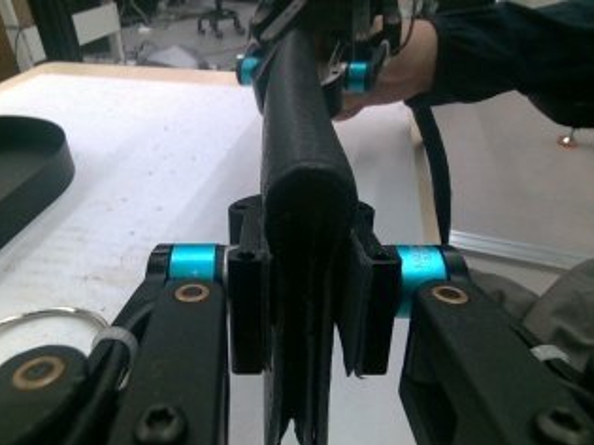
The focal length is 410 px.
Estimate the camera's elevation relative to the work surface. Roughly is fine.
approximately 0.18m
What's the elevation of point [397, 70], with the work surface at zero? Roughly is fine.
approximately 0.08m
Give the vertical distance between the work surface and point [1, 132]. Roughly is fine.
approximately 0.02m
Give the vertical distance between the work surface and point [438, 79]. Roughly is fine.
approximately 0.06m
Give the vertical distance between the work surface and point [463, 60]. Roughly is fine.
approximately 0.08m
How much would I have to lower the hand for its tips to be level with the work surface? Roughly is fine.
approximately 0.10m
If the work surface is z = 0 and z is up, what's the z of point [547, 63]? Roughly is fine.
approximately 0.08m
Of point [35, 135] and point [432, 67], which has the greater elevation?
point [432, 67]
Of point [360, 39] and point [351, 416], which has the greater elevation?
point [360, 39]
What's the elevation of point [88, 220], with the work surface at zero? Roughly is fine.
approximately 0.00m
